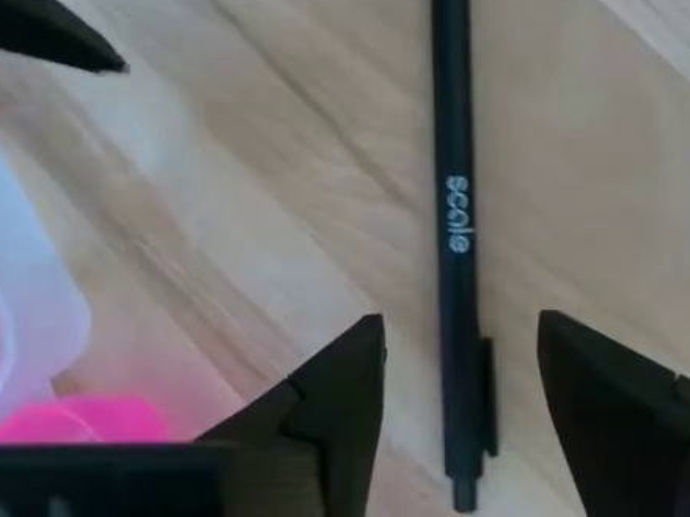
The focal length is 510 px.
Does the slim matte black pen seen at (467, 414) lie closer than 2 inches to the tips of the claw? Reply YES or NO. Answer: YES.
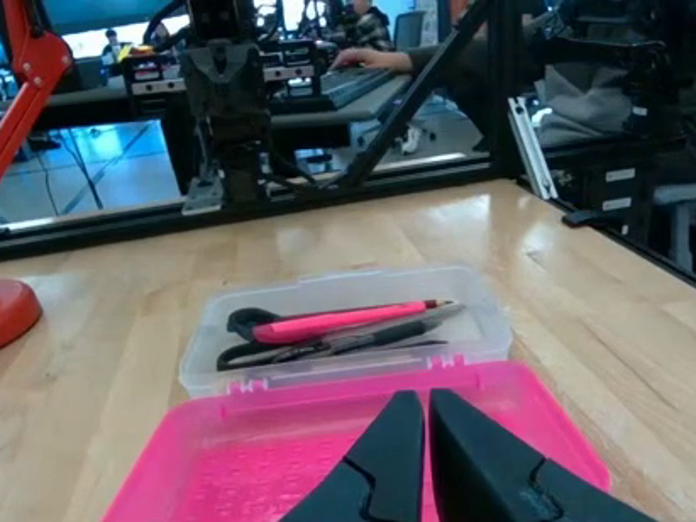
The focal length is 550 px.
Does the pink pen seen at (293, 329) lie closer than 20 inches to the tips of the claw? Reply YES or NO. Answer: YES.
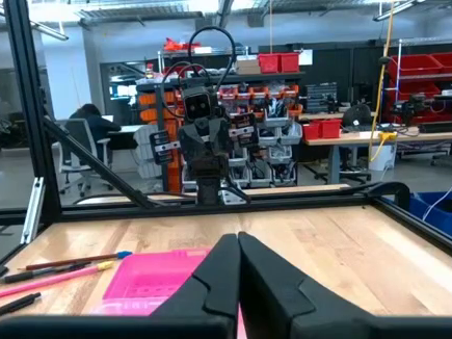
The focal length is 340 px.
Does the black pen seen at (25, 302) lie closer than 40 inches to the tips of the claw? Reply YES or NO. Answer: YES.
